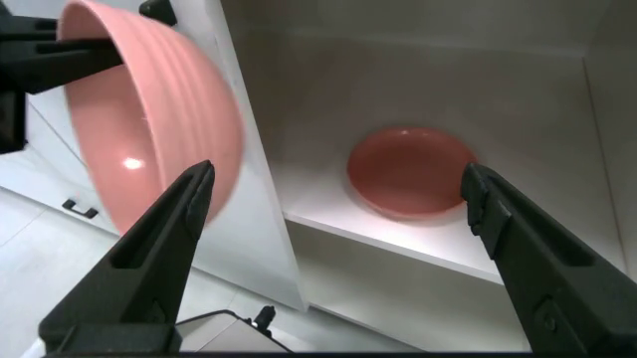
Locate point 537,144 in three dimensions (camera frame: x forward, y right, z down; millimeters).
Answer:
(439, 307, -50)

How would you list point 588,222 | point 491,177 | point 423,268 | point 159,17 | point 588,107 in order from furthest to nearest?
1. point 423,268
2. point 588,107
3. point 588,222
4. point 159,17
5. point 491,177

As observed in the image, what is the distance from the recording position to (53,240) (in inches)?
38.25

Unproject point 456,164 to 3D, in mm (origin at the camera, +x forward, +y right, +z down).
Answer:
(427, 187, -21)

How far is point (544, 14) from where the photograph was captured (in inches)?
22.04

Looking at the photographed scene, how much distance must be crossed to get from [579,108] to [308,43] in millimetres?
510

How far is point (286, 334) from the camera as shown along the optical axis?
717 mm

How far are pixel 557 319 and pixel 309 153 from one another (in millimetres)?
432

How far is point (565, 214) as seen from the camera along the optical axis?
0.370 meters

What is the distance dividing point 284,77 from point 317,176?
0.889ft

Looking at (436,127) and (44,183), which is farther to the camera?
(44,183)

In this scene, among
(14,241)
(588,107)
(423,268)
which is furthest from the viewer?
(14,241)

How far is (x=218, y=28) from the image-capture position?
0.235 metres

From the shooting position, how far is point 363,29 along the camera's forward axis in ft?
2.294

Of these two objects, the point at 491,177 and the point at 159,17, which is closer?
the point at 491,177

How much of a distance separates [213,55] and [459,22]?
0.562 meters

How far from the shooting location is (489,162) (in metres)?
0.433

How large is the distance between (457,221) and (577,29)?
46.1 cm

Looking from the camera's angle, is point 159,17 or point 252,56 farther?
point 252,56

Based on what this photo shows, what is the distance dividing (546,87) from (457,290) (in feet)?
1.263

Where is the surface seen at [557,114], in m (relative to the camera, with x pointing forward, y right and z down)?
(0.469, 0.359, -0.098)

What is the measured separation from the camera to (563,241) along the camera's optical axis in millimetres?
83

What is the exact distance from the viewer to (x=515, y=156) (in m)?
0.433
